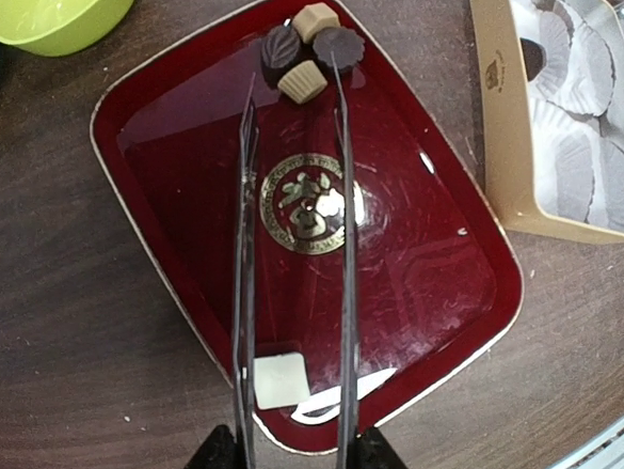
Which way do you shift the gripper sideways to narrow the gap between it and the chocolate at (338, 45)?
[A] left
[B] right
B
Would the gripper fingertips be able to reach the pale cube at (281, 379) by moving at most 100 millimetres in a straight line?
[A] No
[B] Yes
B
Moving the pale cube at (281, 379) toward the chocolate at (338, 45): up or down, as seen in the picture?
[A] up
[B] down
A
